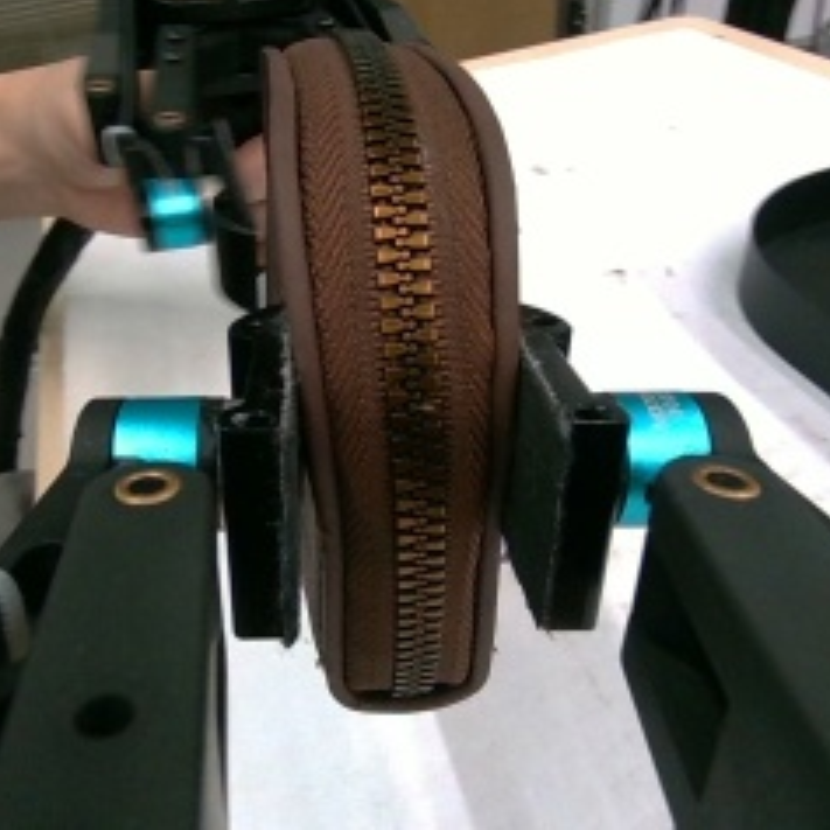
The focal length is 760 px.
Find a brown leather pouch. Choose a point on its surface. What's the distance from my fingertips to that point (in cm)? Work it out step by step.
Where the fingertips would meet: pixel (391, 467), depth ≈ 11.2 cm
Brown leather pouch: pixel (390, 239), depth ≈ 9.2 cm
Forward = object depth - fingertip depth = 9.2 - 11.2 = -2.0 cm
Right of the fingertips ≈ -0.2 cm
Down from the fingertips ≈ -2.9 cm
Total distance = √(forward² + right² + down²) = √((-2.0)² + (-0.2)² + (-2.9)²) = 3.5 cm
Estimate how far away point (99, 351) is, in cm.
35.6
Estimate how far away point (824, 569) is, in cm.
6.4
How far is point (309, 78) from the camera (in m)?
0.099
